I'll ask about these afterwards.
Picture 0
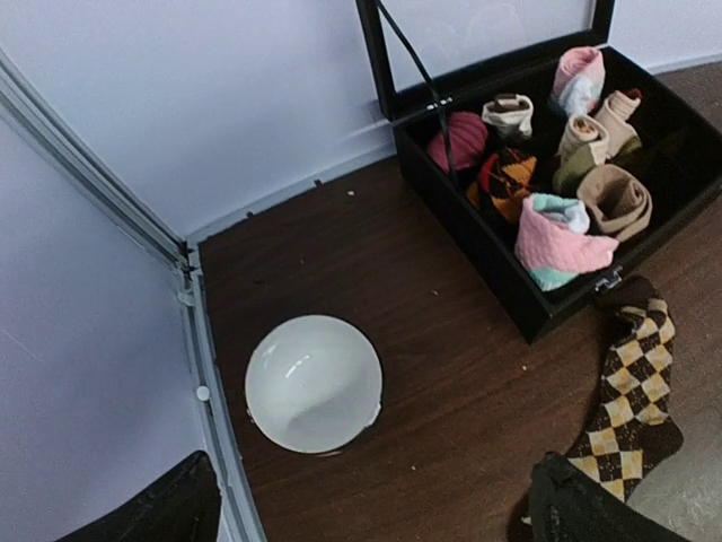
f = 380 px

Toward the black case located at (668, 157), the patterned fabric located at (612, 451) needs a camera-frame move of 13 cm to the right, 28 cm up and 6 cm forward.
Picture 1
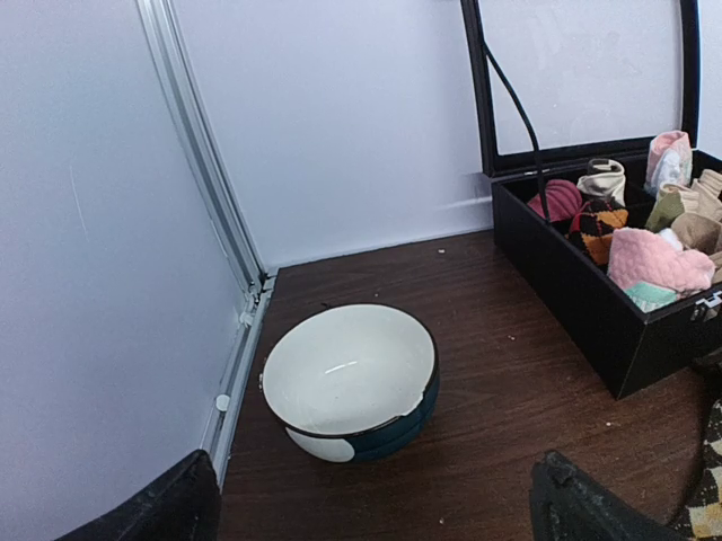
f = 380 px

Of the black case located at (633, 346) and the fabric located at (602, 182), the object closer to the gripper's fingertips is the black case.
